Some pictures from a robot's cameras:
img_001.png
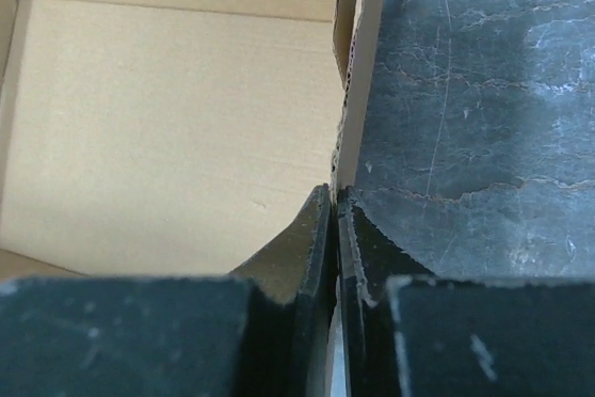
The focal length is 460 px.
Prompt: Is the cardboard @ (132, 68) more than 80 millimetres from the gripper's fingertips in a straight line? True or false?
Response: true

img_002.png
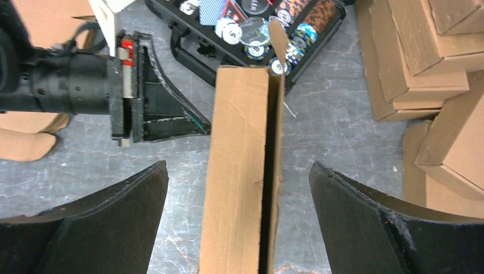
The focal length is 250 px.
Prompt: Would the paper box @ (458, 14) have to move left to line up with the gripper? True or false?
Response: true

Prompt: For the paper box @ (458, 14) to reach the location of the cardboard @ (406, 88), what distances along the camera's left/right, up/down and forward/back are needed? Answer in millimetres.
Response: left 18 millimetres, down 75 millimetres, forward 65 millimetres

